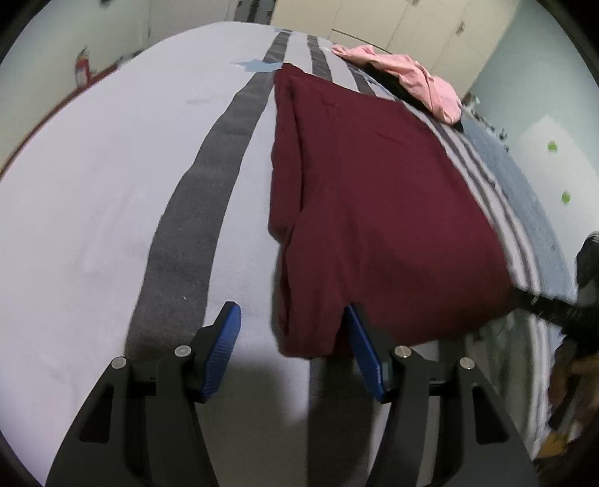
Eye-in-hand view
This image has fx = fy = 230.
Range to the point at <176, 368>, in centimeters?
6.0 cm.
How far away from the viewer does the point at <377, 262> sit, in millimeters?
134 mm.
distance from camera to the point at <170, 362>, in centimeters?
6.2 cm.
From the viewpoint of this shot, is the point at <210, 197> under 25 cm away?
Yep.
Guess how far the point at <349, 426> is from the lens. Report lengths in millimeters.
96 mm.
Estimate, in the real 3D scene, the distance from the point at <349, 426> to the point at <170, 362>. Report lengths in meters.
0.097 m.
